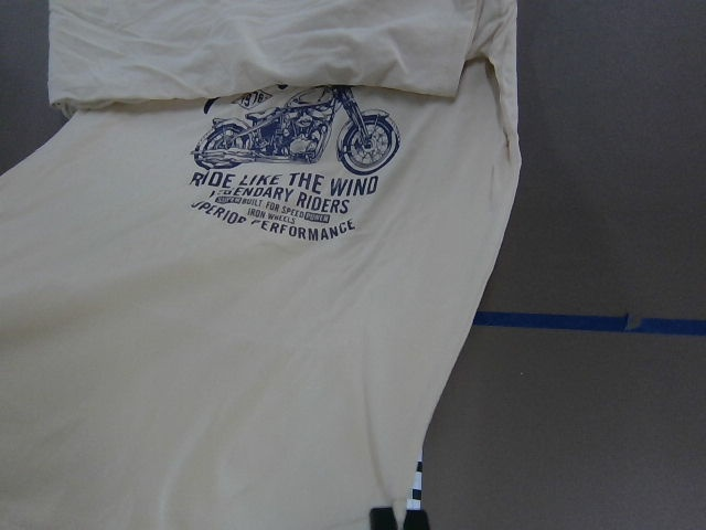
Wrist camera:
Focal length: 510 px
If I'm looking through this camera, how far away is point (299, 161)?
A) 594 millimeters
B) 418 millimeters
B
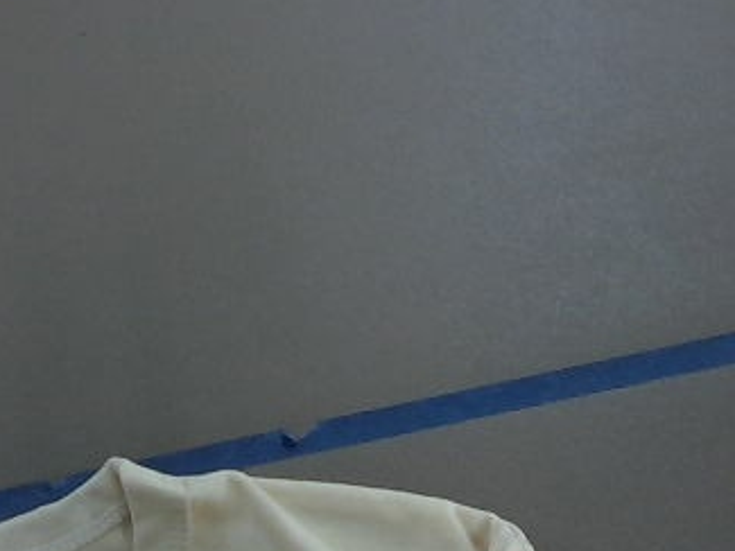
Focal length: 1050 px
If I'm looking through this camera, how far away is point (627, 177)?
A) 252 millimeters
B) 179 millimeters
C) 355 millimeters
C
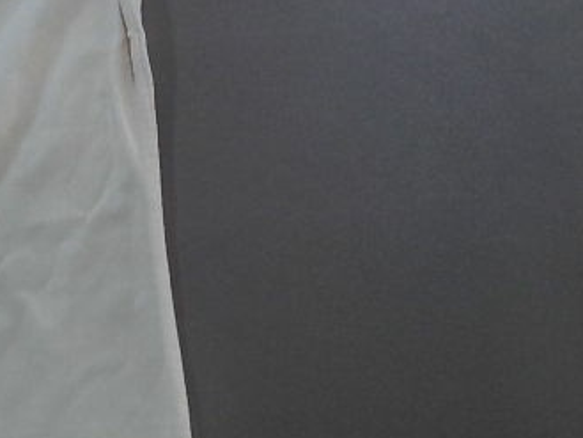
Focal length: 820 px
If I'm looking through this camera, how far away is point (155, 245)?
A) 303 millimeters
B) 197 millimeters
A
